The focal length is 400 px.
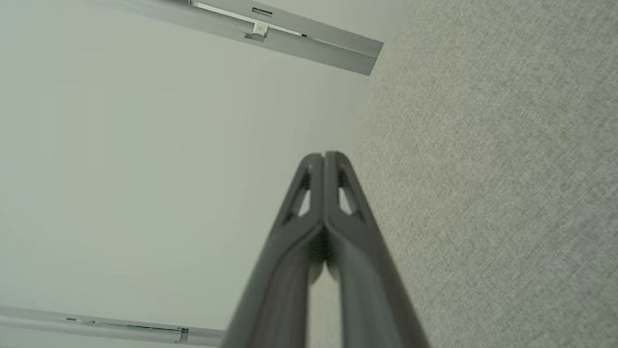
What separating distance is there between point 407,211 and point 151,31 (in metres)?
0.609

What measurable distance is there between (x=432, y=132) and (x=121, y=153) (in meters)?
0.774

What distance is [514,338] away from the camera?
18.4cm

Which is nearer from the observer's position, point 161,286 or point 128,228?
point 128,228

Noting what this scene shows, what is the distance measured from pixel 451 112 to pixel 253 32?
1.757 feet

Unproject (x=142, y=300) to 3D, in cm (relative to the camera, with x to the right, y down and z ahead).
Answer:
(-48.9, 36.9, 120.2)

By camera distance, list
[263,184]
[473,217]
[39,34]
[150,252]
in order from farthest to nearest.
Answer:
1. [150,252]
2. [263,184]
3. [39,34]
4. [473,217]

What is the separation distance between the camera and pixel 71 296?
1.172 metres

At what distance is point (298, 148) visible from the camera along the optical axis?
0.867 metres

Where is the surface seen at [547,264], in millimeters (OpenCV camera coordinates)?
(102, 38, 172)

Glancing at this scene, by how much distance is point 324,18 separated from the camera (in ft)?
2.248

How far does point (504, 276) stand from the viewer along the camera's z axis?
194 millimetres

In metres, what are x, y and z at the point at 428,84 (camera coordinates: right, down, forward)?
(0.088, -0.066, 0.286)

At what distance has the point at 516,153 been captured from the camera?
19.6 centimetres

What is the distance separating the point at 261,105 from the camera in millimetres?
801

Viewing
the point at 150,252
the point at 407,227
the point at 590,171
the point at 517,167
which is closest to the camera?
the point at 590,171

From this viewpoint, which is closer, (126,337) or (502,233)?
(502,233)

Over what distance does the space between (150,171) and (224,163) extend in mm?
171

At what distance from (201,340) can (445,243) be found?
1.256 meters

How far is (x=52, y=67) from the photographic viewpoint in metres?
0.726

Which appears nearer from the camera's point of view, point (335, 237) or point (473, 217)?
point (335, 237)

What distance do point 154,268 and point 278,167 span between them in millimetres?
494

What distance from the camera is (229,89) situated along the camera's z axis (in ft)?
2.536
